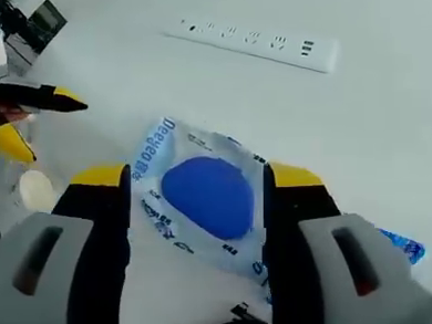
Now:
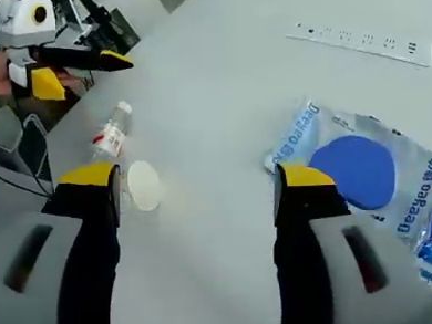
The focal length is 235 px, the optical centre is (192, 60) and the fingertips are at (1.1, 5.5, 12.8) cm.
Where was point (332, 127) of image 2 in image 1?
[188, 146]
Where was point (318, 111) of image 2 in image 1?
[174, 126]
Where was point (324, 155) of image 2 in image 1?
[174, 176]
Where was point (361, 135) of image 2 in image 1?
[219, 156]
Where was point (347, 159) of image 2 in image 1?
[198, 183]
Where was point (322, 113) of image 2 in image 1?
[178, 129]
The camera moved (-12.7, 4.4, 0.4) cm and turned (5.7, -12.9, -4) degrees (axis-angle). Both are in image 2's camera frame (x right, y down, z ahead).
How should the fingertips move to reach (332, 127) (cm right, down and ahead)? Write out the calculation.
Same point in image 1: (188, 146)
Lens distortion: too large to triangulate
Estimated depth ≈ 24.1 cm
Right of the camera ≈ 17.2 cm
Down from the camera ≈ 8.3 cm
Offset = (right, down, depth) - fingertips = (17.2, 8.3, 24.1) - (1.1, 5.5, 12.8) = (16.1, 2.8, 11.3) cm
Between the fingers? no
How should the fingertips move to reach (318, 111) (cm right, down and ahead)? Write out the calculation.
Same point in image 1: (174, 126)
Lens distortion: too large to triangulate
Estimated depth ≈ 26.0 cm
Right of the camera ≈ 15.9 cm
Down from the camera ≈ 6.4 cm
Offset = (right, down, depth) - fingertips = (15.9, 6.4, 26.0) - (1.1, 5.5, 12.8) = (14.8, 0.9, 13.2) cm
Between the fingers? no
